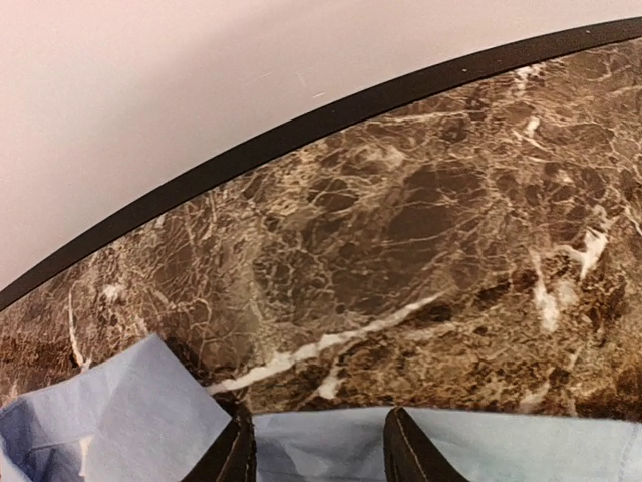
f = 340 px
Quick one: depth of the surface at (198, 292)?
13.4cm
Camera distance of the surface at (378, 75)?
16.2cm
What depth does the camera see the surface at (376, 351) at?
10.7cm
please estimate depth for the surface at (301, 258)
12.6cm
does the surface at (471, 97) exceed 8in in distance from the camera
no
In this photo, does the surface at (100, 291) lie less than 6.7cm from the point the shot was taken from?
no
